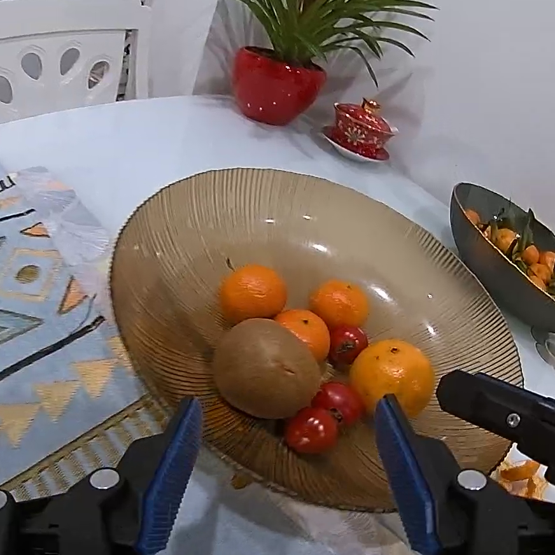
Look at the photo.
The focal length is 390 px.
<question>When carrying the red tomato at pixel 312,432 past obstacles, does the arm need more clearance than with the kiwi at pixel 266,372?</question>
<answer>no</answer>
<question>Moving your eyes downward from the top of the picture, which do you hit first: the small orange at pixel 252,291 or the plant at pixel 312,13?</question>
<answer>the plant</answer>
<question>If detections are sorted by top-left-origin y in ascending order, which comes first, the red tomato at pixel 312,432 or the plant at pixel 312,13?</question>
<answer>the plant</answer>
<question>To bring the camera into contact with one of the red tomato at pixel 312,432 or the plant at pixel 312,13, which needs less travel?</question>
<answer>the red tomato</answer>
